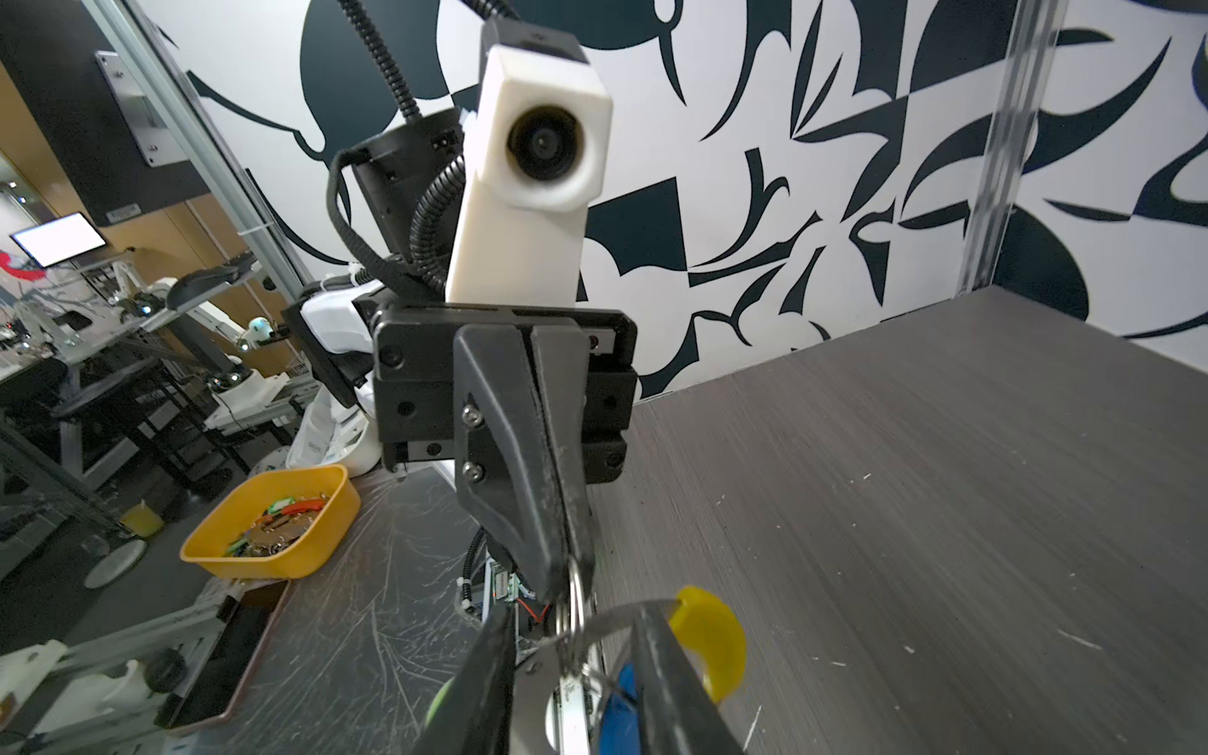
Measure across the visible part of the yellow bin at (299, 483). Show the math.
True size ≈ 25.5 cm
Edge pixels: (192, 532), (353, 518)
Size in the image = sqrt((353 - 192)^2 + (532 - 518)^2) = 162 px
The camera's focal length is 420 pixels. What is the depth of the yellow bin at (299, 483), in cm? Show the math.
Depth = focal length * true size / size in the image = 420 * 25.5 / 162 = 66.1 cm
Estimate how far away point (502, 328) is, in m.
0.14
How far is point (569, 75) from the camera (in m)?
0.11
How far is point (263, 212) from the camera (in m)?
0.55
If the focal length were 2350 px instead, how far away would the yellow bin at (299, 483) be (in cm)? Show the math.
Depth = focal length * true size / size in the image = 2350 * 25.5 / 162 = 369.9 cm
